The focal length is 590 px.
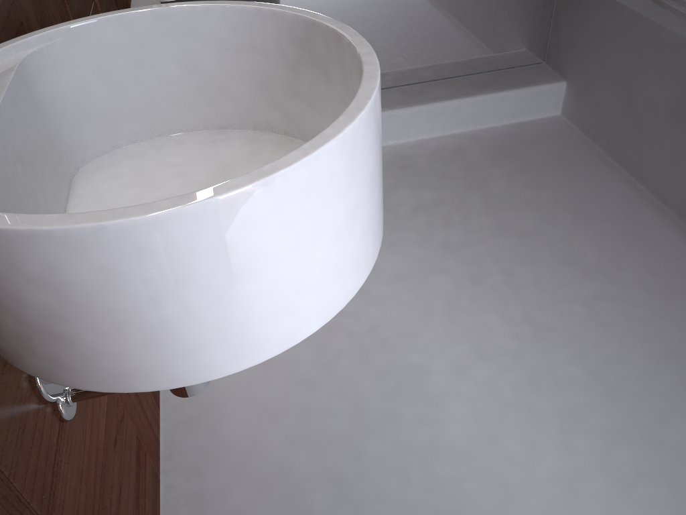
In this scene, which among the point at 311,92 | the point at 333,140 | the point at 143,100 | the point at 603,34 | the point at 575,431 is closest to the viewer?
the point at 333,140

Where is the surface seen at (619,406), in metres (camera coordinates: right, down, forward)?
(0.58, 0.31, 1.24)

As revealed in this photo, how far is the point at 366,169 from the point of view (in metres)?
0.48

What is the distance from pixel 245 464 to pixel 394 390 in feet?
1.15

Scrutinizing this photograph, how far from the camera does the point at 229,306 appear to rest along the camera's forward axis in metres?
0.43

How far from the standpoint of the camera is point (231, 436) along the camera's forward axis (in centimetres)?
124

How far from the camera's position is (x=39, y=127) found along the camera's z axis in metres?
0.61

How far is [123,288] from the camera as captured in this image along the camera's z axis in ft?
1.30

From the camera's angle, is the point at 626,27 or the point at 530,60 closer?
the point at 626,27

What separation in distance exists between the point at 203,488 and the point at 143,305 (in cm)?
87

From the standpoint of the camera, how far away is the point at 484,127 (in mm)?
2137

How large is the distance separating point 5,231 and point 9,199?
0.16m

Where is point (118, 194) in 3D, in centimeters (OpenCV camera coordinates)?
(-25, -7, 66)

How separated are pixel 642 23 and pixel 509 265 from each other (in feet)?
2.60

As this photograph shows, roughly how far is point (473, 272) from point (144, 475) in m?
0.93

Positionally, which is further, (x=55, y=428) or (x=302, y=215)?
(x=55, y=428)

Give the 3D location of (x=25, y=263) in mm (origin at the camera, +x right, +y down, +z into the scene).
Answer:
(-204, 4, 382)

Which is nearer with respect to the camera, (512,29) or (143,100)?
(143,100)

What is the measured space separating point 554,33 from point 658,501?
162cm

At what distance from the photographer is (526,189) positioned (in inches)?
72.4

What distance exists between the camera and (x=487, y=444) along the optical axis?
1.19 meters

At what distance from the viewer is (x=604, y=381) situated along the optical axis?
4.23 feet

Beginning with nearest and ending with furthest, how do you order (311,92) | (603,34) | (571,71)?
1. (311,92)
2. (603,34)
3. (571,71)
